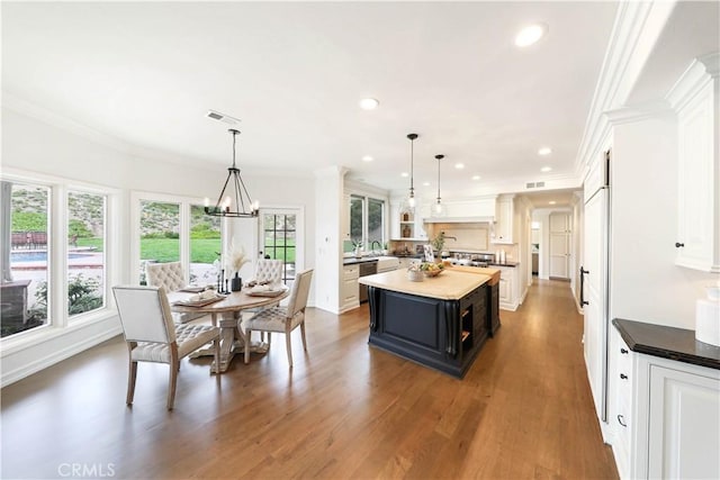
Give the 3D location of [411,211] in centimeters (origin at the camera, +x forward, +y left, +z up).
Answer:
(588, -115, 63)

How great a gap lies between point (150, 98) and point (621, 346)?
407 cm

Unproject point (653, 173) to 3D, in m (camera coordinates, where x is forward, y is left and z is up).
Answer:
(1.59, -1.79, 0.40)

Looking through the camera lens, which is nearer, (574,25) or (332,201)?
(574,25)

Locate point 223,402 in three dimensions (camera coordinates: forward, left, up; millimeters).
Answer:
(2236, 1172, -1398)

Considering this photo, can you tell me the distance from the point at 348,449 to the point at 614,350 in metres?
1.97

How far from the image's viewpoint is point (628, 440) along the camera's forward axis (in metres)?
1.47

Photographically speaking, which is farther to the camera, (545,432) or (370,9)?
(545,432)

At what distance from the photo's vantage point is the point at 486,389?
8.11 feet

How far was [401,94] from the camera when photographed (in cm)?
218

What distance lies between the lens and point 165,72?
6.30ft

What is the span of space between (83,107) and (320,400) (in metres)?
3.55

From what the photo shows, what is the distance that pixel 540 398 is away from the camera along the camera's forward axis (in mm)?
2322

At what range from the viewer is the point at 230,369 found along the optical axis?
279 centimetres

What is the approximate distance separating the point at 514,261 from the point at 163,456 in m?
6.24

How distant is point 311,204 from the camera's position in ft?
17.0

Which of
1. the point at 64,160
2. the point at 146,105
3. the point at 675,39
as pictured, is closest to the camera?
the point at 675,39

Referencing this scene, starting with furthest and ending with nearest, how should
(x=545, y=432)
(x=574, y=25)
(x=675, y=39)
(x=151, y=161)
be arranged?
(x=151, y=161), (x=545, y=432), (x=574, y=25), (x=675, y=39)

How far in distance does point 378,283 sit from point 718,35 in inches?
106

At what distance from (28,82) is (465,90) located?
11.6ft

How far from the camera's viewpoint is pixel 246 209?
16.7 feet

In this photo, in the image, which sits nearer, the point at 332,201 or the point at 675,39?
the point at 675,39

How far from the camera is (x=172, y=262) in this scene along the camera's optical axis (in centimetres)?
407
